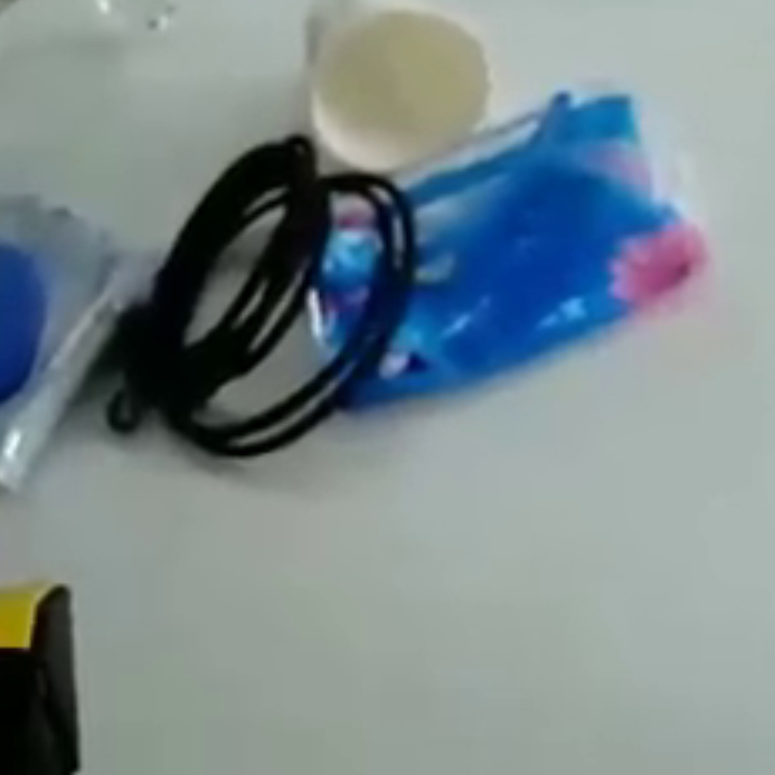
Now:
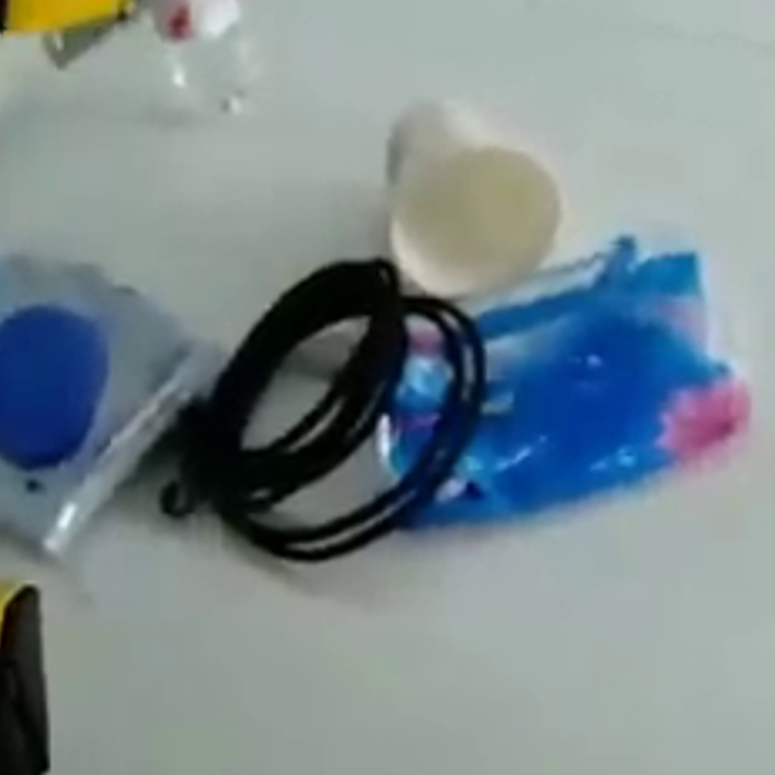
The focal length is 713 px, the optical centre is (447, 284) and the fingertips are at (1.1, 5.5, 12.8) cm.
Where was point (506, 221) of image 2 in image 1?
[431, 88]
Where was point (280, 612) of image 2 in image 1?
[227, 514]
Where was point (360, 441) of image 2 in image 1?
[290, 321]
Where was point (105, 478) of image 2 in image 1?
[49, 399]
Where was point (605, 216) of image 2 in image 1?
[540, 77]
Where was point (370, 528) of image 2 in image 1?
[310, 413]
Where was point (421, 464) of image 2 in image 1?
[355, 338]
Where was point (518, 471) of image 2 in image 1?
[462, 337]
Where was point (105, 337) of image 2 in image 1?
[44, 263]
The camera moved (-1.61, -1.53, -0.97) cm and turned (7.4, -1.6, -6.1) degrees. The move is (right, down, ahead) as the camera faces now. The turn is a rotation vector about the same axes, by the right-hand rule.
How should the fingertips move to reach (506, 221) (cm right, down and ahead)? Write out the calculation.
In image 1: (431, 88)
Lens distortion: small
With the camera's turn undone = (431, 88) rotated by (-7.4, 1.6, 6.1) degrees = (467, 184)
Shift in x = 467 - 506 = -39 px
Pixels from centre = 467 - 447 = 20 px
Depth = (focal length * move right - pixels from centre * move ahead) / shift = (713 * (-1.61) - 20 * (-0.97)) / (-39) = (-1147.93 - (-19.4)) / (-39) = -1128.53 / (-39) = 28.9 cm
Right of the camera = (x - centre x) * depth / focal length = (506 - 447) * 28.9 / 713 = 2.4 cm
Down from the camera = (y - centre y) * depth / focal length = (221 - 284) * 28.9 / 713 = -2.6 cm
From the fingertips = (right, down, depth) - fingertips = (2.4, -2.6, 28.9) - (1.1, 5.5, 12.8) = (1.3, -8.1, 16.1) cm
If I closed now, would that point be between the fingertips? no
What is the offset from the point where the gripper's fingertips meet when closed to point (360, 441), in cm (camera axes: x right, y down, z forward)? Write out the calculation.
In image 1: (290, 321)
Lens distortion: small
With the camera's turn undone = (290, 321) rotated by (-7.4, 1.6, 6.1) degrees = (301, 398)
Shift in x = 301 - 360 = -59 px
Pixels from centre = 301 - 447 = -146 px
Depth = (focal length * move right - pixels from centre * move ahead) / shift = (713 * (-1.61) - (-146) * (-0.97)) / (-59) = (-1147.93 - 141.62) / (-59) = -1289.55 / (-59) = 21.9 cm
Right of the camera = (x - centre x) * depth / focal length = (360 - 447) * 21.9 / 713 = -2.7 cm
Down from the camera = (y - centre y) * depth / focal length = (441 - 284) * 21.9 / 713 = 4.8 cm
From the fingertips = (right, down, depth) - fingertips = (-2.7, 4.8, 21.9) - (1.1, 5.5, 12.8) = (-3.8, -0.7, 9.1) cm
If I closed now, would that point be between the fingertips? no
